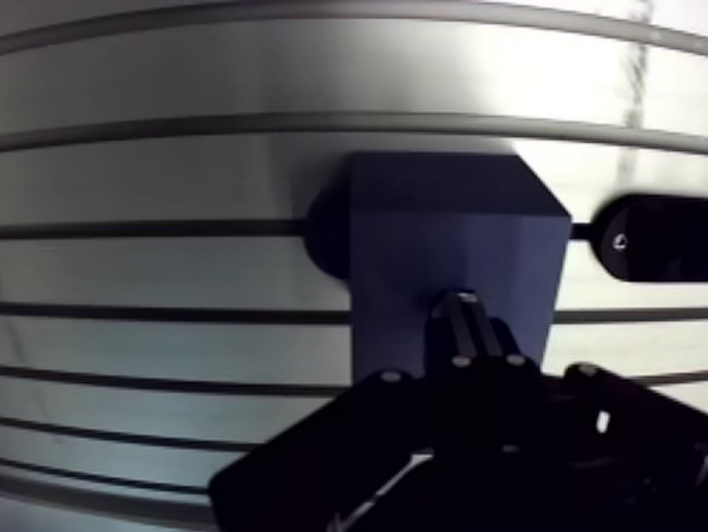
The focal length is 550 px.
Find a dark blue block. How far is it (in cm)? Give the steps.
Pixel: (461, 224)
Opposite edges: (350, 267), (561, 262)
Apparent span = √((561 - 350)² + (267 - 262)²) = 211 px
Actual span ≈ 7.3 cm
Distance from the camera = focal length · actual span / apparent span = 550 · 7.3 / 211 = 19.0 cm
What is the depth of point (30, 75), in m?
0.209
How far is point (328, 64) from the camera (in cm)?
21.3
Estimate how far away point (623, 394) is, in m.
0.119
